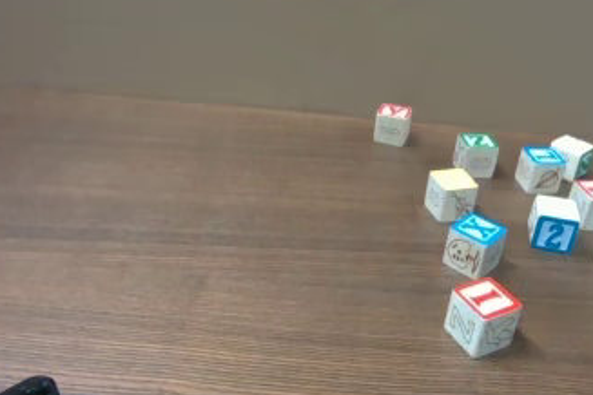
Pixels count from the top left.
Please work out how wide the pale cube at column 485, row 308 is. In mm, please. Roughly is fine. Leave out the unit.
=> 46
